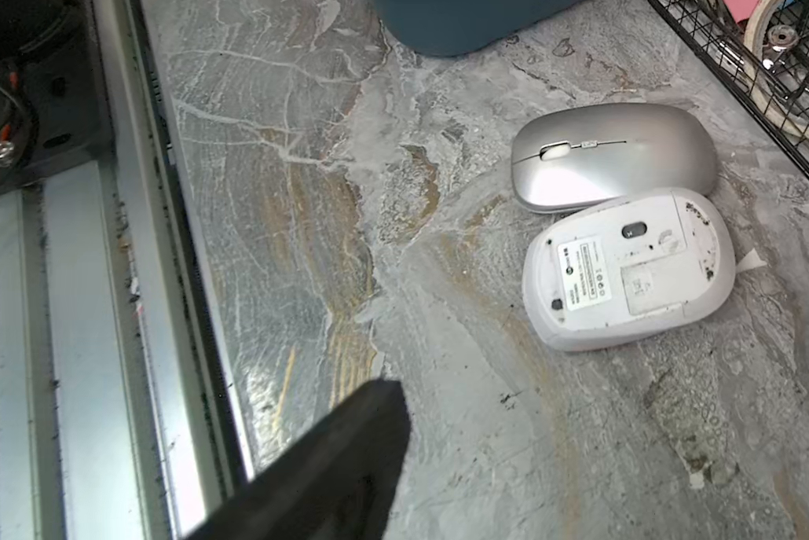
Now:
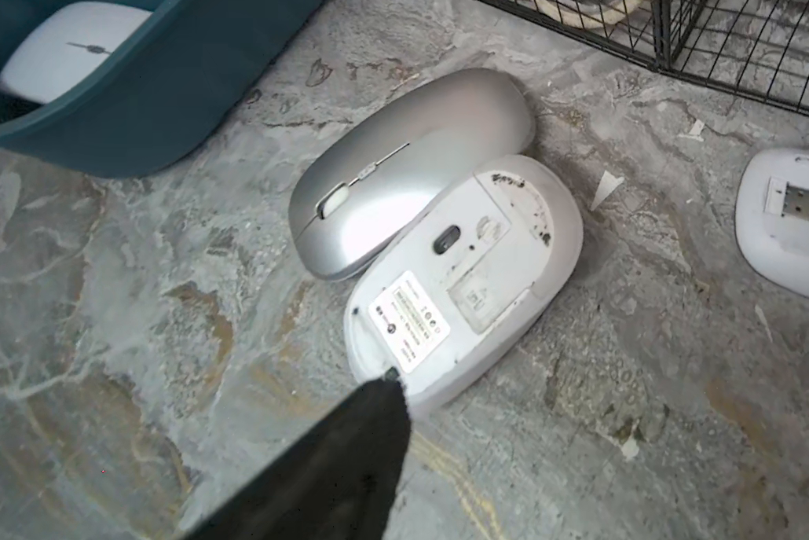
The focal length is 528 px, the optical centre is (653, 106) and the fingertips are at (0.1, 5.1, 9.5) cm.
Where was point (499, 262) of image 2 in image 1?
[667, 270]
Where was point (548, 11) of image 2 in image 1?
[757, 100]
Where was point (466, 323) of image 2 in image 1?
[624, 301]
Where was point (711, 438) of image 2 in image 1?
[766, 516]
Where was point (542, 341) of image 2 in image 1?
[658, 351]
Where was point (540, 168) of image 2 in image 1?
[719, 218]
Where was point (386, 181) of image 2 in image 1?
[599, 159]
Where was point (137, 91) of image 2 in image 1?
[458, 0]
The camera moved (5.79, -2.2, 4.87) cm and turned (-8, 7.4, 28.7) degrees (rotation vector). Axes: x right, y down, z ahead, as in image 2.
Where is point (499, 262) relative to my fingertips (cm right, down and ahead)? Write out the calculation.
Match in image 1: (667, 270)
Lens distortion: small
Without the rotation = (667, 270) rotated by (8, -7.4, -28.7) degrees = (659, 185)
Parallax in x = 659 − 499 = 160 px
Pixels from centre = 659 − 653 = 6 px
Depth = (focal length × move right − pixels from centre × move ahead) ÷ parallax = (528 × 5.79 − 6 × 4.87) ÷ 160 = (3057.12 − 29.22) ÷ 160 = 3027.9 ÷ 160 = 18.9 cm
Right of the camera ≈ -5.5 cm
Down from the camera ≈ 5.2 cm
From the fingertips = (right, down, depth) − fingertips = (-5.5, 5.2, 18.9) − (0.1, 5.1, 9.5) = (-5.6, 0.1, 9.4) cm
Is that point where the fingertips would close? no
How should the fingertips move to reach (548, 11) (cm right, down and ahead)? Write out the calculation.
Match in image 1: (757, 100)
Lens distortion: small
Without the rotation = (757, 100) rotated by (8, -7.4, -28.7) degrees = (658, -4)
Parallax in x = 658 − 548 = 110 px
Pixels from centre = 658 − 653 = 5 px
Depth = (focal length × move right − pixels from centre × move ahead) ÷ parallax = (528 × 5.79 − 5 × 4.87) ÷ 110 = (3057.12 − 24.35) ÷ 110 = 3032.77 ÷ 110 = 27.6 cm
Right of the camera ≈ -5.4 cm
Down from the camera ≈ -4.6 cm
From the fingertips = (right, down, depth) − fingertips = (-5.4, -4.6, 27.6) − (0.1, 5.1, 9.5) = (-5.5, -9.7, 18.1) cm
Is that point where the fingertips would close? no
